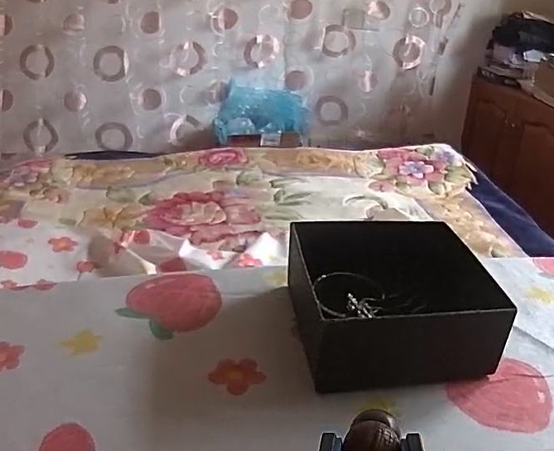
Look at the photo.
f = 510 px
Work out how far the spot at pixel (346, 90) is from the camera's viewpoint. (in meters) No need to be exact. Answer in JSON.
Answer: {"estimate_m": 2.2}
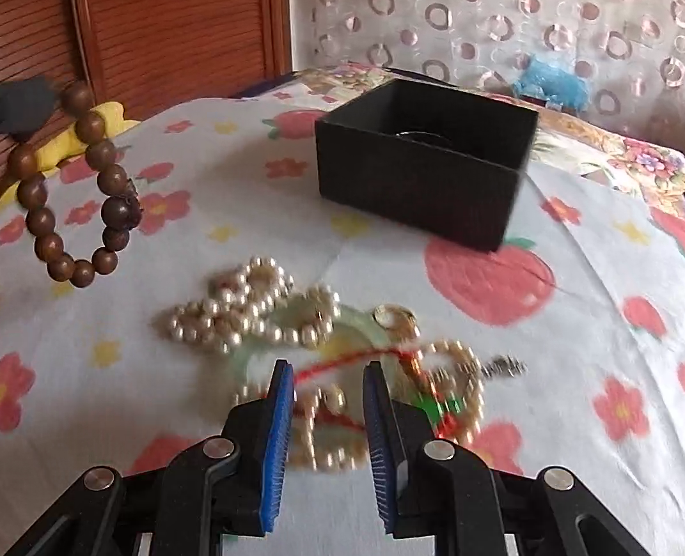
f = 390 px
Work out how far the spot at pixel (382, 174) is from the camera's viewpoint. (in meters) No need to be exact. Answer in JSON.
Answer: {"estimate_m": 0.2}
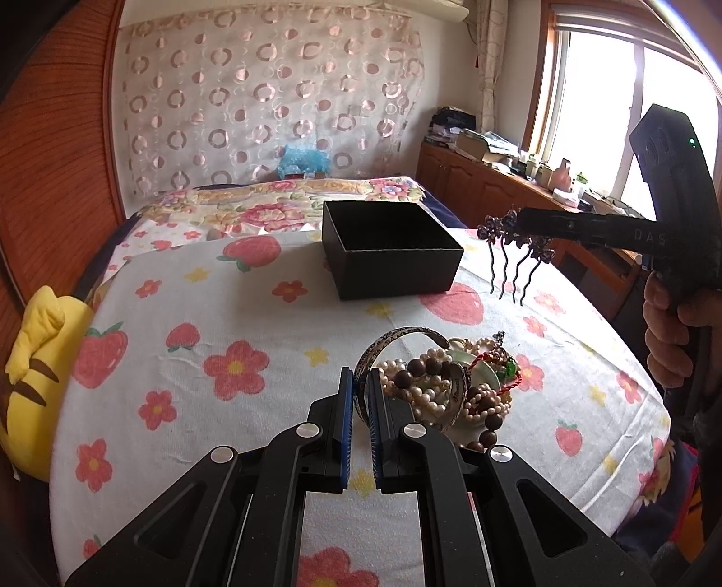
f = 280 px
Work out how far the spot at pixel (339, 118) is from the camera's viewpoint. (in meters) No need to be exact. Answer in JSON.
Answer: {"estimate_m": 1.7}
